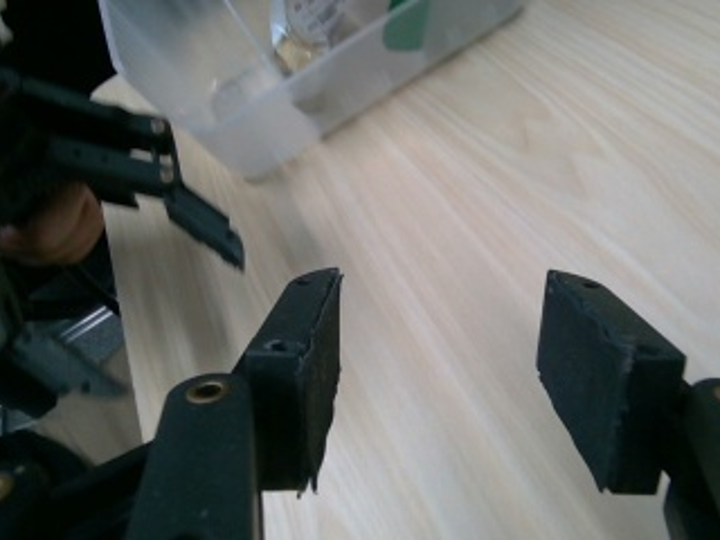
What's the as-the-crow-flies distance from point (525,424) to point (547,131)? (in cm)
15.0 centimetres
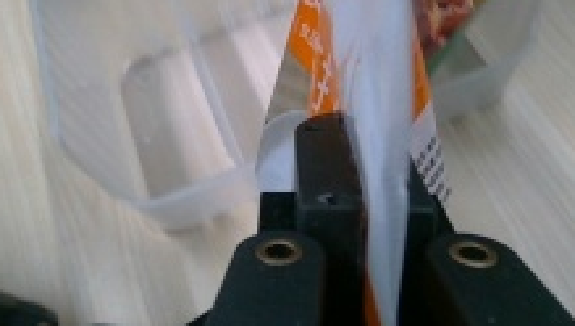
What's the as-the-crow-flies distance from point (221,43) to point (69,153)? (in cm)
15.4 centimetres
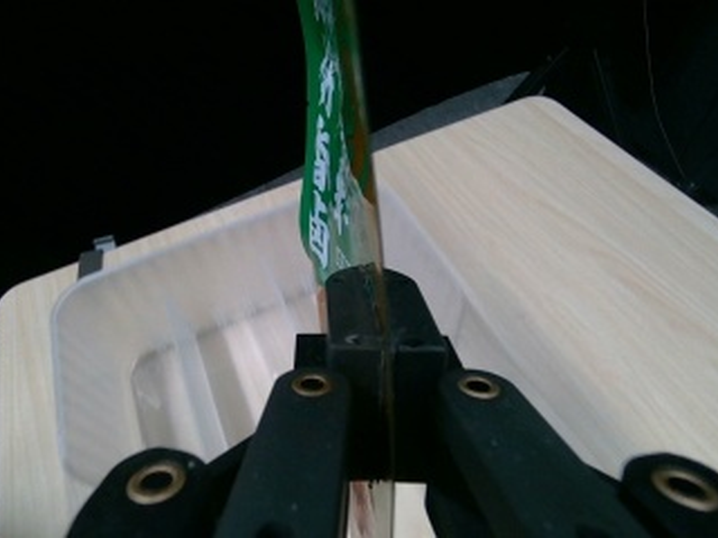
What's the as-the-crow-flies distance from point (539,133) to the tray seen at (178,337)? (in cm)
41.5 centimetres
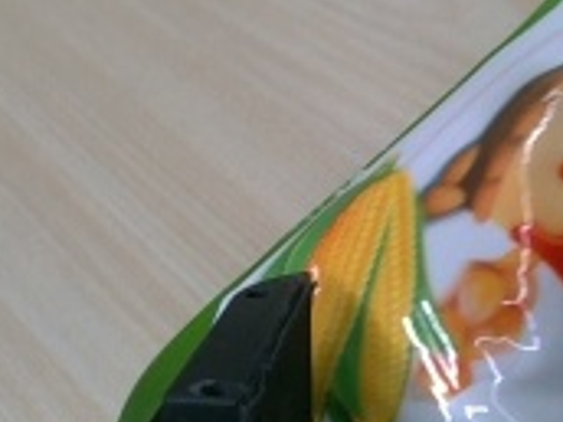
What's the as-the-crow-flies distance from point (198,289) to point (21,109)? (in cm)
8.0 centimetres
